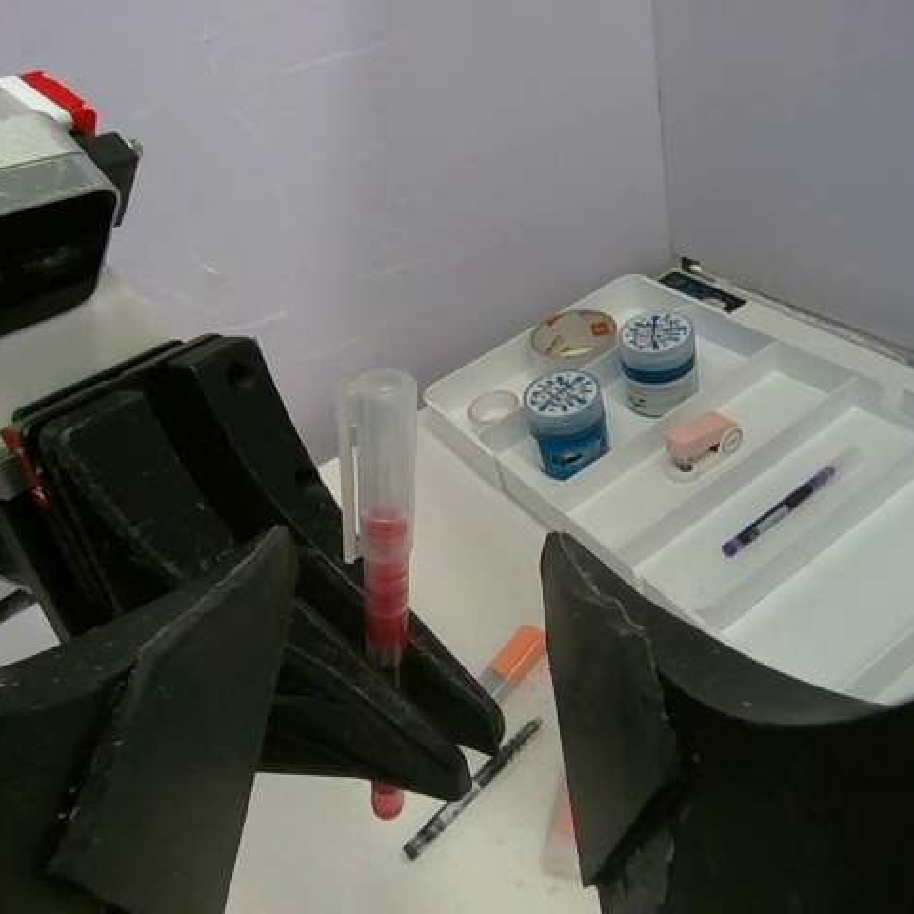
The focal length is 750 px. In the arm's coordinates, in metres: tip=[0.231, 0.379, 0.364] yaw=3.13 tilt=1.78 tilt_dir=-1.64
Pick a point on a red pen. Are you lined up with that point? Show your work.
Red pen: at (377, 404)
Where the gripper would land if lowered vertically: (416, 550)
Offset right in the image ≈ 0.001 m
Offset up in the image ≈ 0.007 m
Image right, in the arm's axes = (cos(yaw), sin(yaw)) = (cos(3.13), sin(3.13)) = (-1.000, 0.012)
Image up, in the arm's axes = (-sin(yaw), cos(yaw)) = (-0.012, -1.000)
Move = offset right * image right + offset up * image up = 0.001 * (-1.000, 0.012) + 0.007 * (-0.012, -1.000) = (-0.001, -0.007) m
Target = tip + move = (0.231, 0.379) + (-0.001, -0.007) = (0.230, 0.372) m
Distance to move = sqrt((-0.001)^2 + (-0.007)^2) = 0.007 m
Lined up (within 0.02 m)? 0.007 < 0.02, so yes
